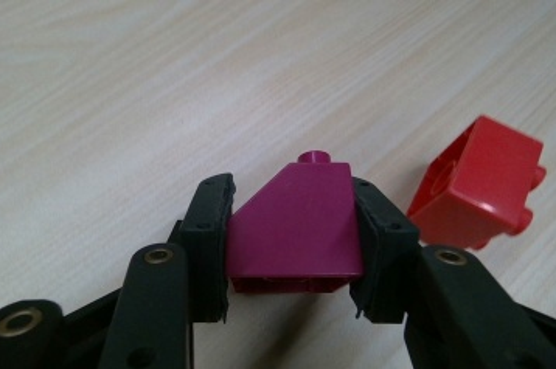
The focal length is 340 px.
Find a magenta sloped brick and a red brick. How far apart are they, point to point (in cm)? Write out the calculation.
Magenta sloped brick: at (295, 228), depth ≈ 8.7 cm
Red brick: at (479, 182), depth ≈ 9.2 cm
Gap across the image ≈ 5.2 cm
Depth gap = 9.2 - 8.7 = 0.5 cm
Total distance = √(gap across the image² + depth gap²) = √(5.2² + 0.5²) = 5.2 cm
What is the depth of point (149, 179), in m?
0.13
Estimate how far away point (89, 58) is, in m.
0.15
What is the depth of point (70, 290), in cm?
10.8
